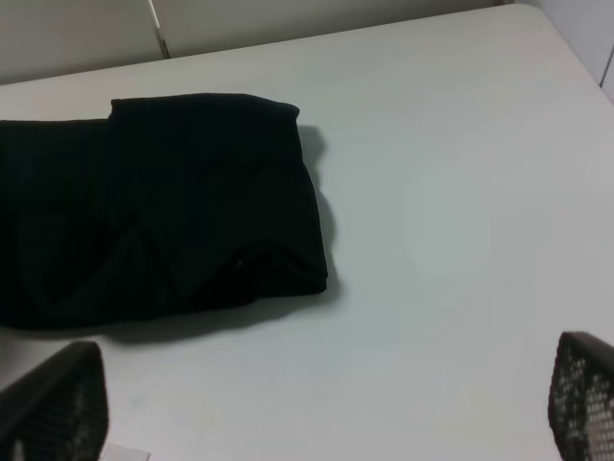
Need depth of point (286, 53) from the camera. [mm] Somewhere near 669 millimeters.
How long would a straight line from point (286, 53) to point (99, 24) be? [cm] About 21.0 centimeters, straight-line.
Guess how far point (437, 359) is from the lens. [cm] I'd say 40.6 centimeters.
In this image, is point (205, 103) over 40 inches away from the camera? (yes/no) No.
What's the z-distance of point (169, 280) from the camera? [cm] Somewhere near 42.0 centimeters.
